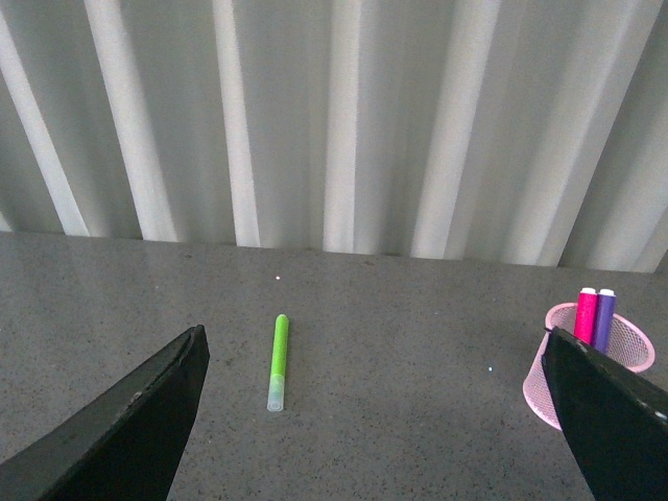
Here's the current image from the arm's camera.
distance camera to the point at (x=184, y=172) = 65.2 cm.
d(the pens at (x=600, y=316), the point at (x=165, y=245)) = 61.6 cm.
distance from camera to the point at (x=575, y=108) = 55.2 cm.
measured depth of the pens at (x=600, y=316) = 36.3 cm.
the point at (x=573, y=21) compared to the point at (x=165, y=245), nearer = The point at (x=573, y=21).
the point at (x=498, y=27) vs the point at (x=586, y=292) depth delta = 12.4 cm.
the point at (x=331, y=414) depth value = 41.4 cm.
